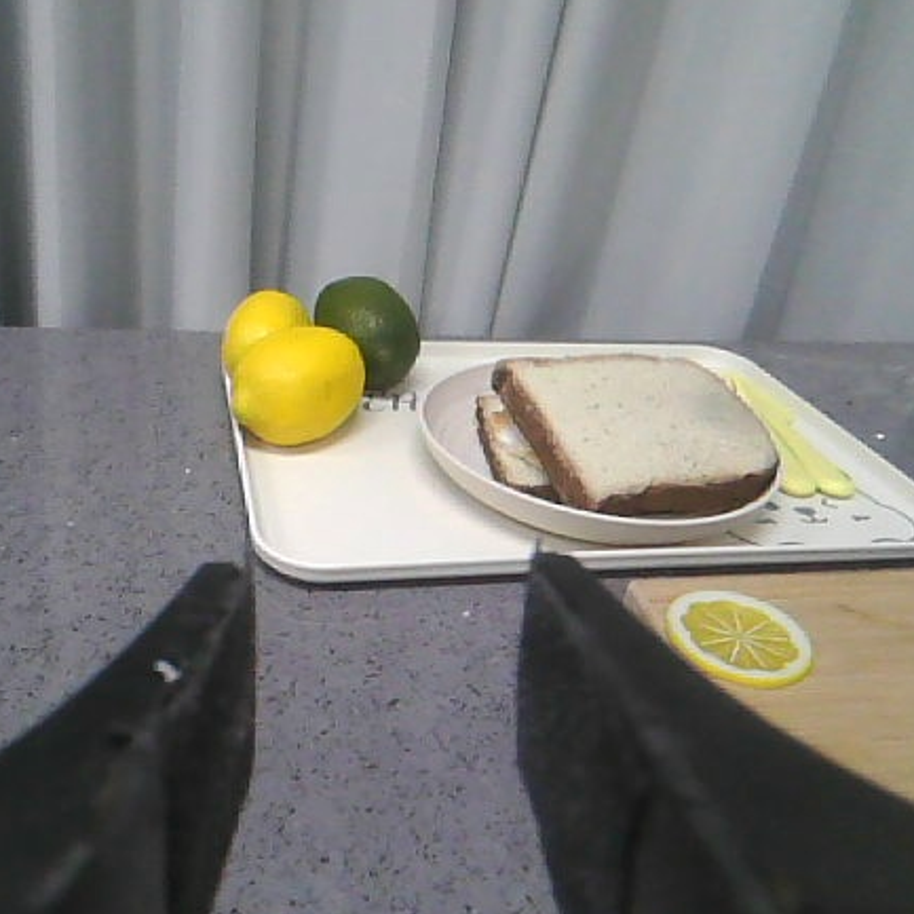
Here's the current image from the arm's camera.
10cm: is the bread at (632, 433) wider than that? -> Yes
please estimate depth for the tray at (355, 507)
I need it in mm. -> Depth: 524mm.
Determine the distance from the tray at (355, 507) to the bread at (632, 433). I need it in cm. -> Around 14.6cm, point to point.
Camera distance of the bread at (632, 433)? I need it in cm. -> Around 53.1cm.
